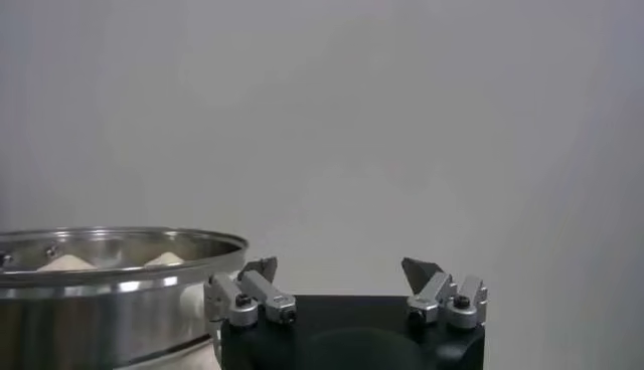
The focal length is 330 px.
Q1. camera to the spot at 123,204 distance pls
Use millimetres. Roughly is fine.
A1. Around 801 mm.

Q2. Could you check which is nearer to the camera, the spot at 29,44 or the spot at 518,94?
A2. The spot at 518,94.

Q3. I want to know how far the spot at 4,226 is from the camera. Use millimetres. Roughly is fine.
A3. Around 928 mm.

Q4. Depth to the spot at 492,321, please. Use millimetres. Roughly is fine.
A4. Around 552 mm.

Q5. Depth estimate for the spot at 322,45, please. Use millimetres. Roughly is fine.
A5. Around 650 mm.

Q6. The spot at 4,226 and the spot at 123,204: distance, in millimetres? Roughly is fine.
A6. Around 434 mm.

